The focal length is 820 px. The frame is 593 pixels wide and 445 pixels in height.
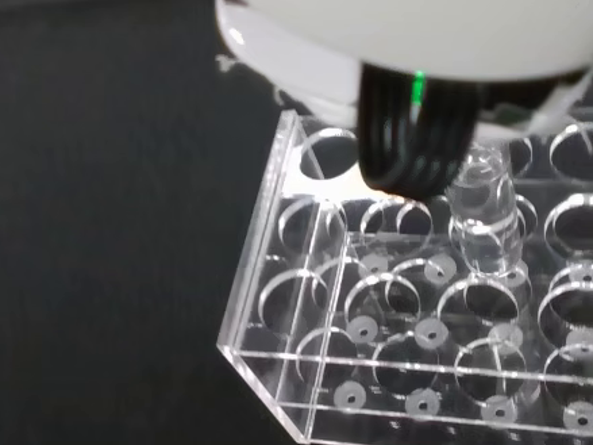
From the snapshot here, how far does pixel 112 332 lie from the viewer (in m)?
0.314

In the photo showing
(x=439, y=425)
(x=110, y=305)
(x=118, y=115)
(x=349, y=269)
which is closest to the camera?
(x=439, y=425)

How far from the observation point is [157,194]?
346 mm

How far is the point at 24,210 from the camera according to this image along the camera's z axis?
36.3 cm

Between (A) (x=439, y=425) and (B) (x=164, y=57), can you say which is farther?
(B) (x=164, y=57)

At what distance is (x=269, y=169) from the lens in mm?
239

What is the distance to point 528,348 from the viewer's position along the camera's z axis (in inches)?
10.16

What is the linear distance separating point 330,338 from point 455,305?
43 millimetres

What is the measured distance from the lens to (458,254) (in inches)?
11.11

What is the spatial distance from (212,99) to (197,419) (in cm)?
14.9

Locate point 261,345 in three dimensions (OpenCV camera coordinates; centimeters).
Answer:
(-0.9, 3.3, 22.1)

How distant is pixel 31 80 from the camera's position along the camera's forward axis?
41.1cm

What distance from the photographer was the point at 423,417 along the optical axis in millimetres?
255

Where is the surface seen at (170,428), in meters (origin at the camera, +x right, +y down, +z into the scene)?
(-0.043, 0.071, 0.284)

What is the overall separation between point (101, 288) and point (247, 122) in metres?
0.093

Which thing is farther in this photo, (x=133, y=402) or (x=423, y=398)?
(x=133, y=402)

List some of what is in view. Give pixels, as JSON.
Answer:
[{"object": "test tube", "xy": [484, 213]}]

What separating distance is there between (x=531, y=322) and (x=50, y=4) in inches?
12.11
